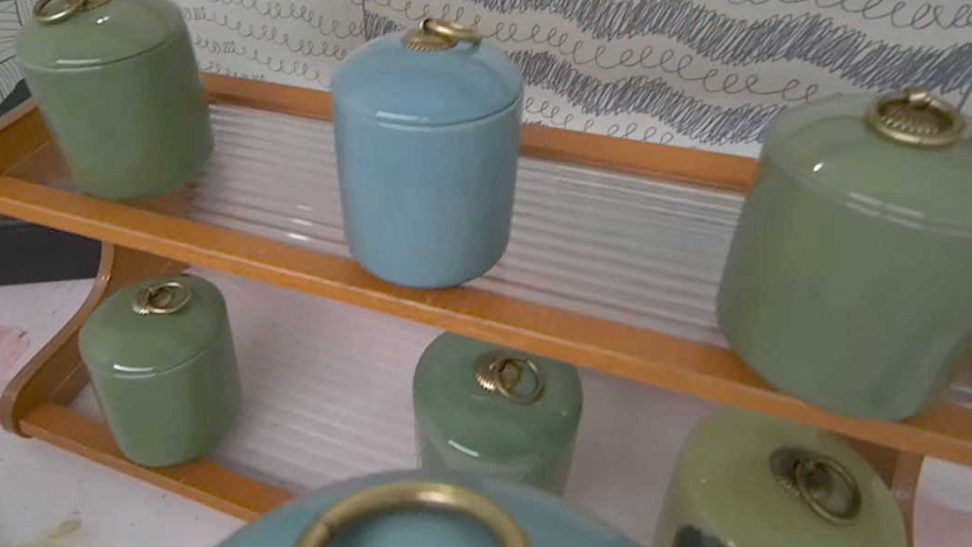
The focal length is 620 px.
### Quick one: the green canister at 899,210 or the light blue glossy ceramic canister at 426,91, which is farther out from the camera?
I think the light blue glossy ceramic canister.

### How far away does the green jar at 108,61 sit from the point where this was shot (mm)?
269 mm, roughly.

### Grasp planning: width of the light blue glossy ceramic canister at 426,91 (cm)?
Around 6.9 cm, I'd say.

